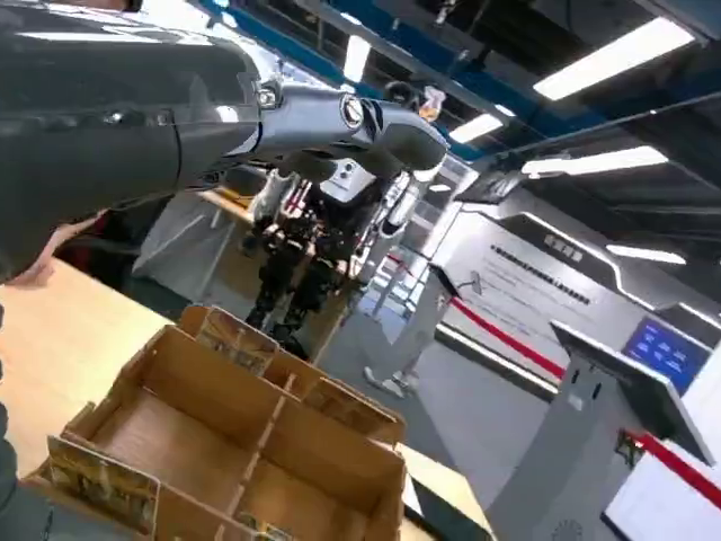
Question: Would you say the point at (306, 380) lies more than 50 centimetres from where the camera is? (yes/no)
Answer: No.

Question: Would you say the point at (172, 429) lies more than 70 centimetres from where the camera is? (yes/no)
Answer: No.

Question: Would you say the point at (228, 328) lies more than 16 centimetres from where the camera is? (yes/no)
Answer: Yes.

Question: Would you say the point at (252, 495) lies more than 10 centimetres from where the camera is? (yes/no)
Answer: Yes.

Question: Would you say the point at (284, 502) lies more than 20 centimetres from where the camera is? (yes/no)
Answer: Yes.

